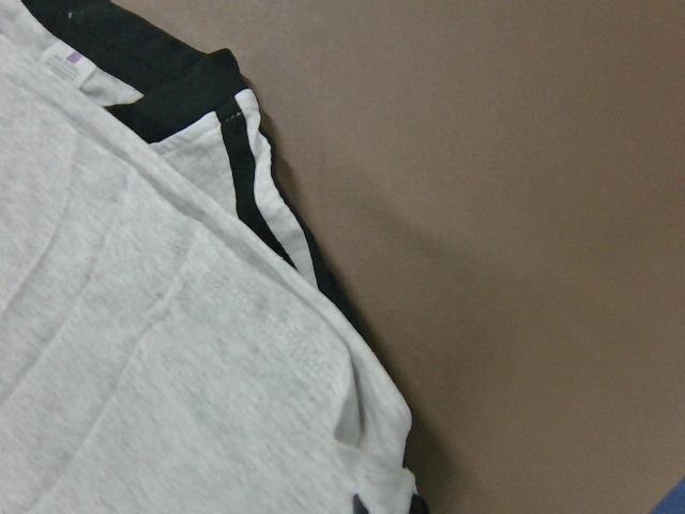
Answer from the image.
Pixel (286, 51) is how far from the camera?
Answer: I'd say 8.4in.
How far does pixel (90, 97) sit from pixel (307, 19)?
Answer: Best guess: 4.2in.
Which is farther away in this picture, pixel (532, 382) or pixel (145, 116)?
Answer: Pixel (145, 116), by depth.
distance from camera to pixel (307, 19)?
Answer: It's 8.4in away.
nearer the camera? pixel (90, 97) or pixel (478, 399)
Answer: Closer: pixel (478, 399)
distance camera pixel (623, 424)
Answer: Around 7.1in.
